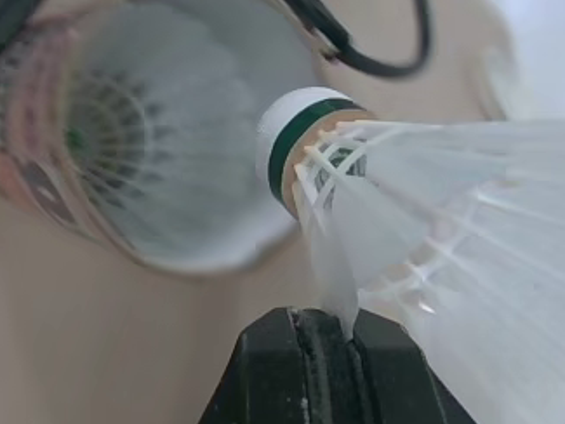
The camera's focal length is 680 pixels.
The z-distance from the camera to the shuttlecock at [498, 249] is 11.2 cm.
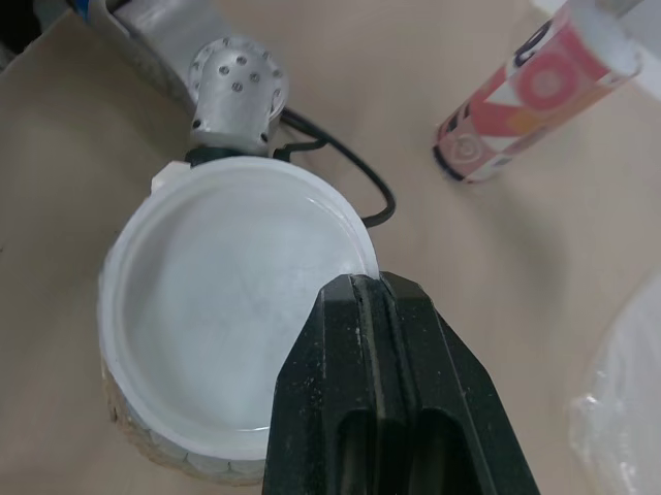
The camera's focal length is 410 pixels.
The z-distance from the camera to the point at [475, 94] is 33.0 cm.
